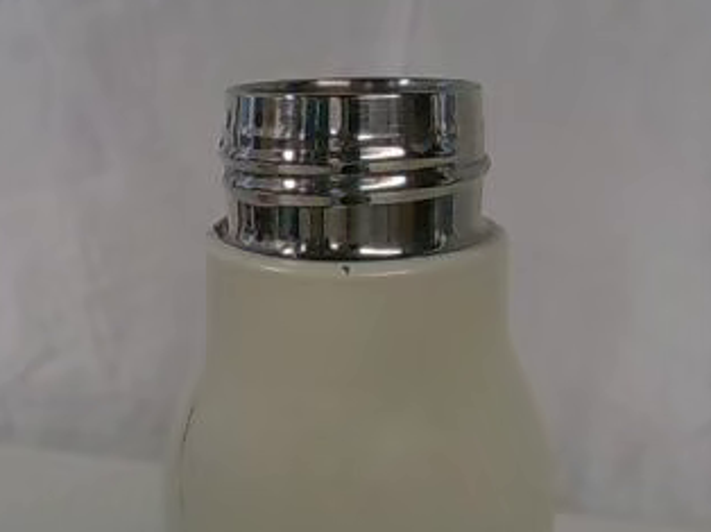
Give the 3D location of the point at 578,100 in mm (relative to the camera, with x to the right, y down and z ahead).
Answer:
(117, -86, 481)

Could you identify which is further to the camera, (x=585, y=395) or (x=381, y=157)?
(x=585, y=395)

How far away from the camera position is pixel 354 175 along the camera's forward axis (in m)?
0.13

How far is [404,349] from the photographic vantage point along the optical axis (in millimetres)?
127

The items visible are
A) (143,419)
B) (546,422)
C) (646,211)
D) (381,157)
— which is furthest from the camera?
(143,419)

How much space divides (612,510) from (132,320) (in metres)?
0.32

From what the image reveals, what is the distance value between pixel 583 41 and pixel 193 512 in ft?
1.30

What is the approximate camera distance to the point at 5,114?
0.56 m

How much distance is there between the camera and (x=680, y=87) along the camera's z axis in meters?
0.47

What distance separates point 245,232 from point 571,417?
0.42 metres

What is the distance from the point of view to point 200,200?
21.33 inches

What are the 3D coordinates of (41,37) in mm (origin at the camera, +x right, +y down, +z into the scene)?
(-190, -138, 545)

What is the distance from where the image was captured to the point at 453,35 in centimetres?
48.8

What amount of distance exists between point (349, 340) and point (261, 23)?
1.363ft

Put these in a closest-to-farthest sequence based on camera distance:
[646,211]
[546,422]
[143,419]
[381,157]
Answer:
[381,157], [646,211], [546,422], [143,419]

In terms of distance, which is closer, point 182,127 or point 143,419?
point 182,127

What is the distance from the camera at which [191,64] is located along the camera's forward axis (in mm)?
526

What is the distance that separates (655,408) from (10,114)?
428 millimetres

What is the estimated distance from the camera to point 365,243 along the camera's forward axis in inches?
4.99

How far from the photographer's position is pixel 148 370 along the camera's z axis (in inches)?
22.70

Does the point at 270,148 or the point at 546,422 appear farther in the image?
the point at 546,422

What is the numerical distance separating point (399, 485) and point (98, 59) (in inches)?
18.45

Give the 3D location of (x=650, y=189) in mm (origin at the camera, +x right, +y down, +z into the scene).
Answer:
(156, -40, 483)
